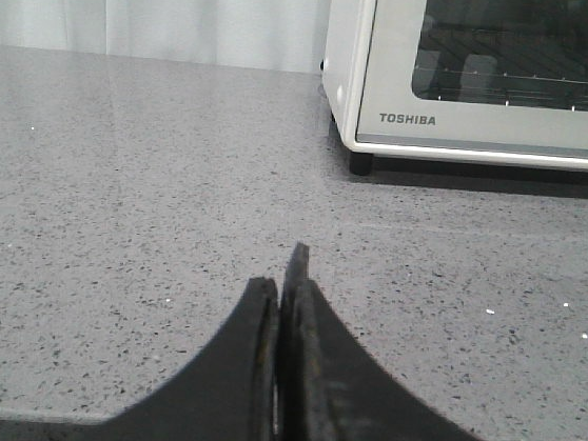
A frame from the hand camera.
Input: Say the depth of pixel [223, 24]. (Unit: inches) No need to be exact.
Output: 28 in
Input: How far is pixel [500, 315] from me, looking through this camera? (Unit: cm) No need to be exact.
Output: 26 cm
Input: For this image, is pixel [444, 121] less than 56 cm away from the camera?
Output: yep
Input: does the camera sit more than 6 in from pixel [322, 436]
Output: nope
